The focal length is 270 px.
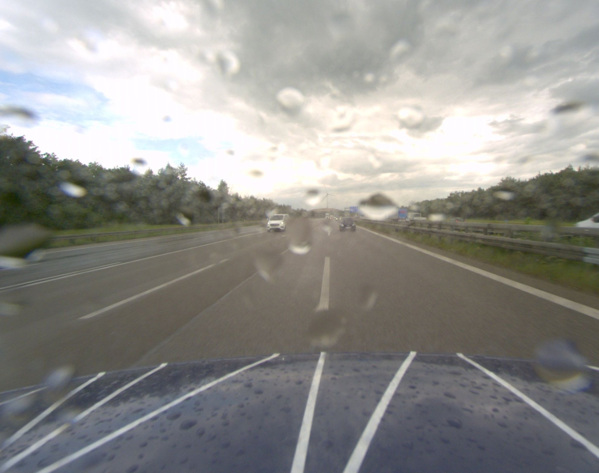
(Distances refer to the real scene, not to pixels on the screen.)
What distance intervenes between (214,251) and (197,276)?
6085mm

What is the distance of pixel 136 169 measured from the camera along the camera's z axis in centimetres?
6231

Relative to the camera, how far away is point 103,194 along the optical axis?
175 feet

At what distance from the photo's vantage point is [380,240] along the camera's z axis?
16655 mm

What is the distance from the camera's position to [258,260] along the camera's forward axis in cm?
1087

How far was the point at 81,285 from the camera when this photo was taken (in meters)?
7.93

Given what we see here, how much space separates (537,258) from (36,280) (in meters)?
14.0

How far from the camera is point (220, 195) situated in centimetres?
6983

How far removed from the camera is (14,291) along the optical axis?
7622 millimetres

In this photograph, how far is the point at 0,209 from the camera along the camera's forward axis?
24747 mm

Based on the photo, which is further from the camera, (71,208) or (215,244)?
(71,208)

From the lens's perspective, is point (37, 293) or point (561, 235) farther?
point (37, 293)

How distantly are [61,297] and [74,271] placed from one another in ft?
14.3

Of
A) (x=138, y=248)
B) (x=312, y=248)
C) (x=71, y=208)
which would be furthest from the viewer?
(x=71, y=208)

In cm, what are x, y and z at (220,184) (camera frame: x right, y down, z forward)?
(-2075, -1401, 7272)

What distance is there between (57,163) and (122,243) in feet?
135

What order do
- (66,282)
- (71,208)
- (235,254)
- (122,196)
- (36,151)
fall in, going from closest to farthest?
1. (66,282)
2. (235,254)
3. (71,208)
4. (36,151)
5. (122,196)

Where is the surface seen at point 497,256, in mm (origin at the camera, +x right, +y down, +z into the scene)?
(6349, 636, 7947)

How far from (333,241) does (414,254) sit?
274 inches

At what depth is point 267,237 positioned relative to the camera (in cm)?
2307

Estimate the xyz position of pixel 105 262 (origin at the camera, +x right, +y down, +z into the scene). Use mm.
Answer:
(-7999, 1037, 12013)

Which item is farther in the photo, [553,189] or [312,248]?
[553,189]

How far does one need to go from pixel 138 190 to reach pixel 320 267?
53.7 m
